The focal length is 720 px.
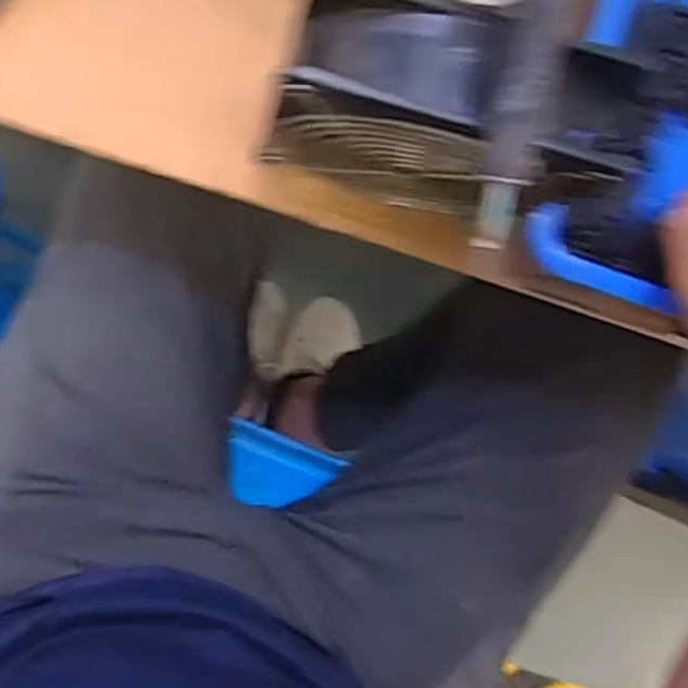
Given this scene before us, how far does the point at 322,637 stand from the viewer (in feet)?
1.57

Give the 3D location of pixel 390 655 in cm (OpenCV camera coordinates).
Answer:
(2.3, 18.9, 47.6)

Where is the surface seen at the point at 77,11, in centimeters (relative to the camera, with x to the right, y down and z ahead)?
(-13.4, -16.7, 33.2)

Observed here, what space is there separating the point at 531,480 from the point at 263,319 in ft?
1.47

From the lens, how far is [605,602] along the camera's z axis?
0.95 meters

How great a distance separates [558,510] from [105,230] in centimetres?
36.3

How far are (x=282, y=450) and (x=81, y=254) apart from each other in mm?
229

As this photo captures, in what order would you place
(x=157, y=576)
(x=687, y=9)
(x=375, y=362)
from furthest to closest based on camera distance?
(x=375, y=362) → (x=157, y=576) → (x=687, y=9)

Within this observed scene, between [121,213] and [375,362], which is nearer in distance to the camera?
[121,213]

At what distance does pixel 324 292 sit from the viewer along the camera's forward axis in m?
1.01

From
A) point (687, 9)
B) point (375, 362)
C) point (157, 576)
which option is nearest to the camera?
point (687, 9)

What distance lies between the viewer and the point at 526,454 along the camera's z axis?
0.53 meters

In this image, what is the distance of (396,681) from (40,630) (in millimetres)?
218

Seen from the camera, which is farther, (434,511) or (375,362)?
(375,362)

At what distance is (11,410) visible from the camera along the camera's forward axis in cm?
47.8

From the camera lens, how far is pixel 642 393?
508 millimetres

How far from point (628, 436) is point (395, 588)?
7.28 inches

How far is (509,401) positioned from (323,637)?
20.4cm

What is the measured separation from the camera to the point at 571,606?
38.97 inches

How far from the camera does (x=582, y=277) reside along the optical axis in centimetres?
33.8

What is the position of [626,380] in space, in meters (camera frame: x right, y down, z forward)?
(0.178, 0.020, 0.507)

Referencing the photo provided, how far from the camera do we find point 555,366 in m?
0.52

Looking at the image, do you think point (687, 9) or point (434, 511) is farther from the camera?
point (434, 511)
